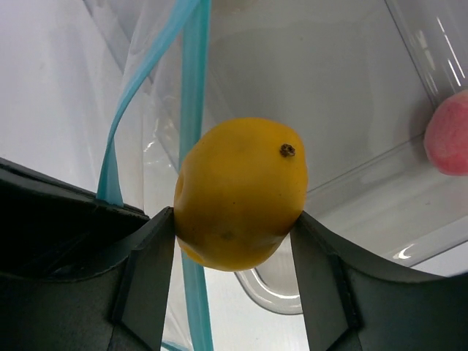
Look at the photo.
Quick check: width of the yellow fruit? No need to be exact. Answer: Around 6 cm, I'd say.
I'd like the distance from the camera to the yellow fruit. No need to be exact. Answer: Roughly 11 cm from the viewpoint.
